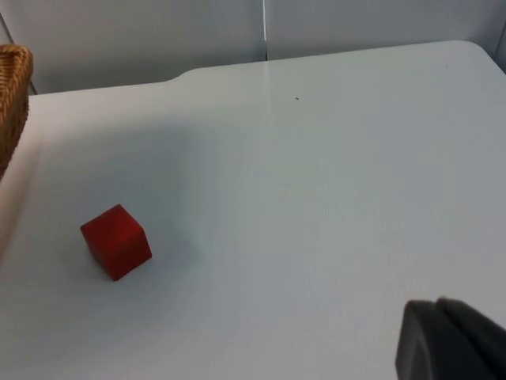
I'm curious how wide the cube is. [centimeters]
5.6 centimetres

